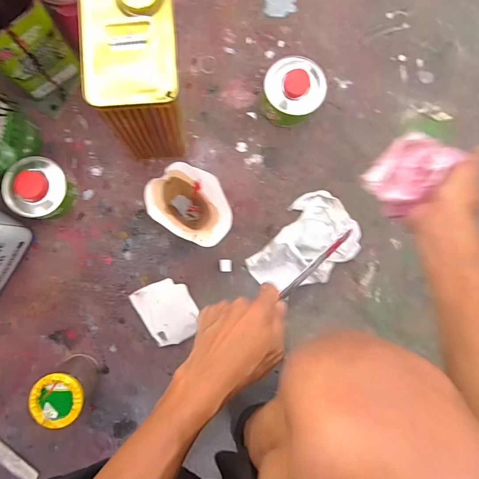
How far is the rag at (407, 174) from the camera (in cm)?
44.1
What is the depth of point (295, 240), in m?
0.565
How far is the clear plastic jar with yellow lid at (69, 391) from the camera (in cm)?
55.1
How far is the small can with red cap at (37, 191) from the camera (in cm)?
59.6
